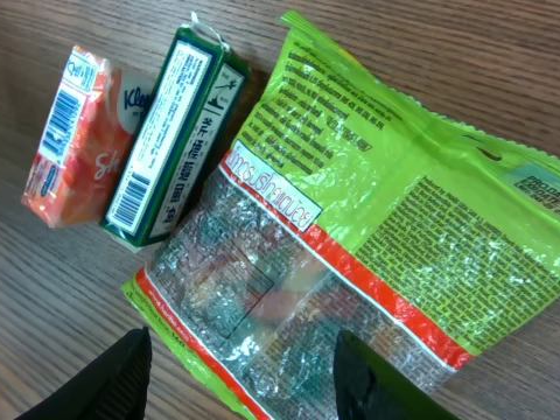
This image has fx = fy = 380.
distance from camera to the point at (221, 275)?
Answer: That's 16 centimeters.
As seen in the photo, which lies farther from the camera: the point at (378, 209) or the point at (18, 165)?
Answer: It's the point at (18, 165).
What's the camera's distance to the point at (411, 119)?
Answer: It's about 13 centimeters away.
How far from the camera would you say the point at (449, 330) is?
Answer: Roughly 14 centimeters from the viewpoint.
